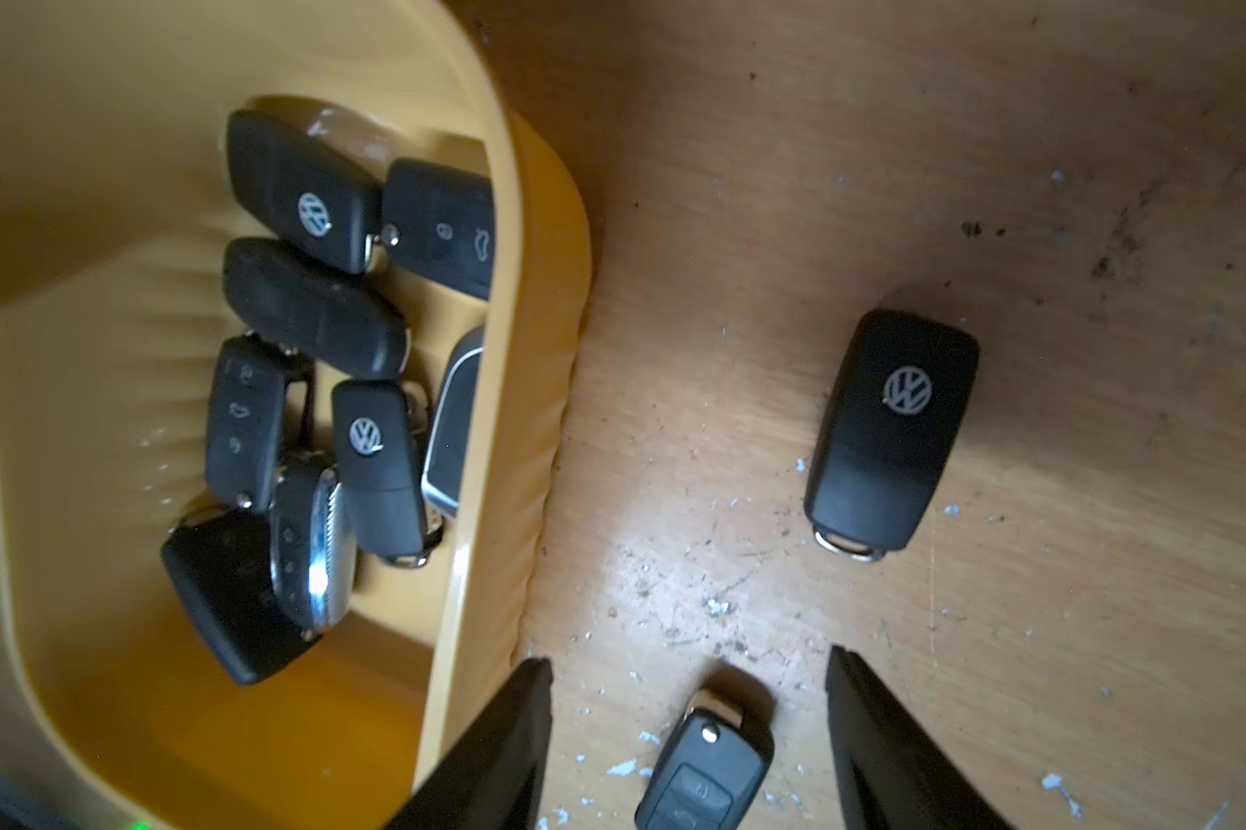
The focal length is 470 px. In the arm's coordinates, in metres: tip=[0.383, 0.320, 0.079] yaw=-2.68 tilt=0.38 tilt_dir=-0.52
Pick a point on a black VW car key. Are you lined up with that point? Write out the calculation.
Black VW car key: pixel (258, 373)
Where the gripper would land: (723, 540)
Offset right in the picture: about -0.171 m
Offset up in the picture: about 0.051 m
Picture right, in the arm's axes = (cos(yaw), sin(yaw)) = (cos(-2.68), sin(-2.68)) = (-0.895, -0.445)
Picture up, in the arm's axes = (-sin(yaw), cos(yaw)) = (0.445, -0.895)
Move = offset right * picture right + offset up * picture up = -0.171 * (-0.895, -0.445) + 0.051 * (0.445, -0.895) = (0.176, 0.030) m
Goal = tip + move = (0.383, 0.320) + (0.176, 0.030) = (0.559, 0.350) m
Length of the move = sqrt(0.176^2 + 0.030^2) = 0.179 m
Lined up (within 0.02 m)? 0.179 >= 0.02, so no
